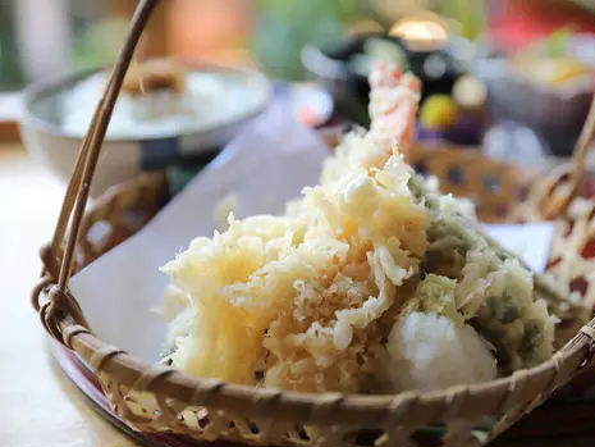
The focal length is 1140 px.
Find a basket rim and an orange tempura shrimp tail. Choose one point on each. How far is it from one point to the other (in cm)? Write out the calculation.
Basket rim: at (351, 402), depth ≈ 38.7 cm
Orange tempura shrimp tail: at (393, 106), depth ≈ 47.5 cm
Gap across the image ≈ 11.3 cm
Depth gap = 47.5 − 38.7 = 8.8 cm
Distance = √(gap across the image² + depth gap²) = √(11.3² + 8.8²) = 14.3 cm
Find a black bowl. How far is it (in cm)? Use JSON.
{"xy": [357, 82], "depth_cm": 65.1}
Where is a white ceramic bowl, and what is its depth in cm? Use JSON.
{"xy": [136, 145], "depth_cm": 56.5}
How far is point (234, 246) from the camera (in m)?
0.44
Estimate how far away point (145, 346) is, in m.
0.49
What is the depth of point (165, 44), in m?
0.86
